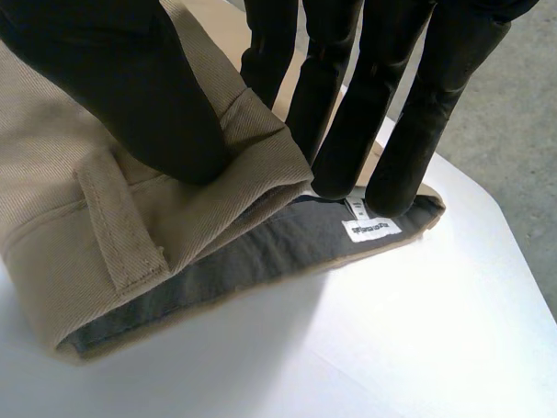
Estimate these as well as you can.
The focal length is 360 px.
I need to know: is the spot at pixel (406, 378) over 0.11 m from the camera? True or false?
true
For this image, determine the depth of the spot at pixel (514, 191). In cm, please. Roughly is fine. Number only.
62
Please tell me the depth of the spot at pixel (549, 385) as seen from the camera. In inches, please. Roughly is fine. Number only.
10
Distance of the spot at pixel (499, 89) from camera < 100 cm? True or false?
true
